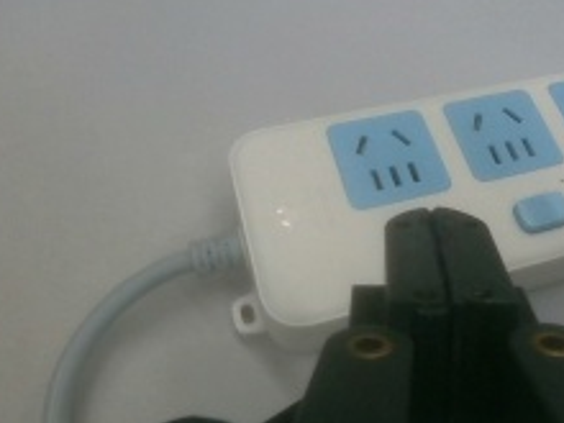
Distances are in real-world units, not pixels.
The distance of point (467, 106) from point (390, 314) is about 13.1 cm.
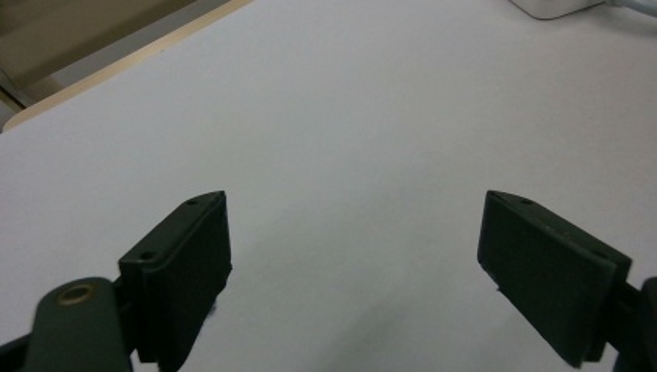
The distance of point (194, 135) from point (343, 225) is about 14.7 cm.
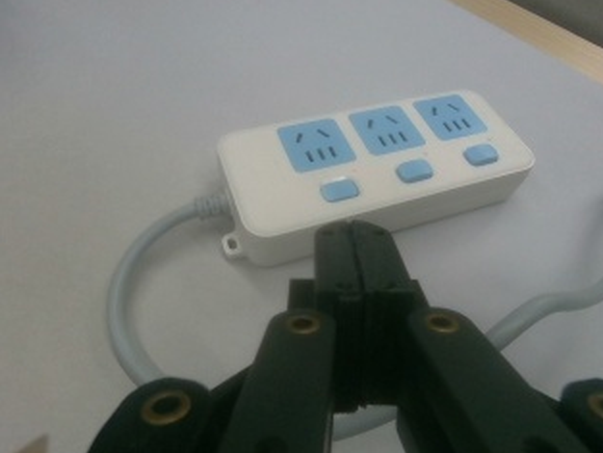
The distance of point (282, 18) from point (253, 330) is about 26.5 cm.
